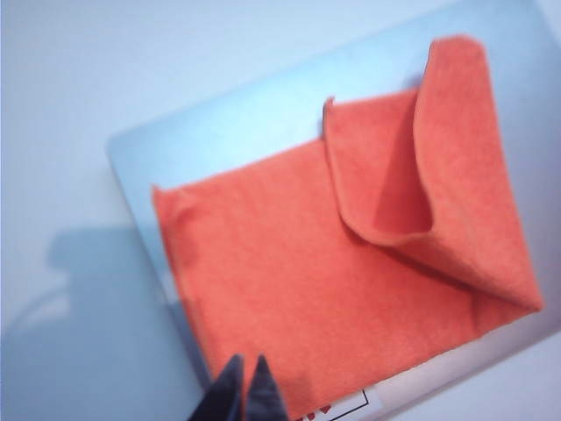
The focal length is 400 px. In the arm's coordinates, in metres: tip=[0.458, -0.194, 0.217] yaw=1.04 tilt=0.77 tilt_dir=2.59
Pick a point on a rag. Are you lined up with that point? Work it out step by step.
Rag: pixel (351, 254)
Where the gripper would land if it went straight down: (265, 340)
Gap right in the image ≈ 0.052 m
Gap up in the image ≈ 0.052 m
Image right, in the arm's axes = (cos(yaw), sin(yaw)) = (cos(1.04), sin(1.04)) = (0.506, 0.862)
Image up, in the arm's axes = (-sin(yaw), cos(yaw)) = (-0.862, 0.506)
Move = gap right * image right + gap up * image up = 0.052 * (0.506, 0.862) + 0.052 * (-0.862, 0.506) = (-0.019, 0.071) m
Goal = tip + move = (0.458, -0.194) + (-0.019, 0.071) = (0.439, -0.123) m
Length of the move = sqrt((-0.019)^2 + 0.071^2) = 0.073 m
Lined up (within 0.02 m)? 0.073 >= 0.02, so no
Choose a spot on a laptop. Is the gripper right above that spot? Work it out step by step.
Laptop: pixel (220, 115)
Where the gripper would land if it went straight down: (265, 340)
Gap right in the image ≈ -0.036 m
Gap up in the image ≈ 0.144 m
Image right, in the arm's axes = (cos(yaw), sin(yaw)) = (cos(1.04), sin(1.04)) = (0.506, 0.862)
Image up, in the arm's axes = (-sin(yaw), cos(yaw)) = (-0.862, 0.506)
Move = gap right * image right + gap up * image up = -0.036 * (0.506, 0.862) + 0.144 * (-0.862, 0.506) = (-0.142, 0.042) m
Goal = tip + move = (0.458, -0.194) + (-0.142, 0.042) = (0.316, -0.152) m
Length of the move = sqrt((-0.142)^2 + 0.042^2) = 0.148 m
Lined up (within 0.02 m)? 0.148 >= 0.02, so no
